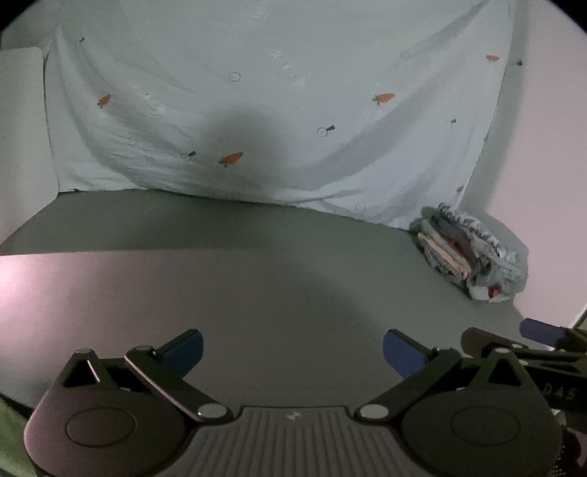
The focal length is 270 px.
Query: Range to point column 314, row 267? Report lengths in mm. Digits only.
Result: 661
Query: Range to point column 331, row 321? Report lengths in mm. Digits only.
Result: 522
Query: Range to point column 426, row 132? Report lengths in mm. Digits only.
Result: 782
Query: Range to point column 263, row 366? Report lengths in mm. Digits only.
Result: 407
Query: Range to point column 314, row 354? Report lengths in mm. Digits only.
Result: 447
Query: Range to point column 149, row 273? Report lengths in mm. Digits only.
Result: 507
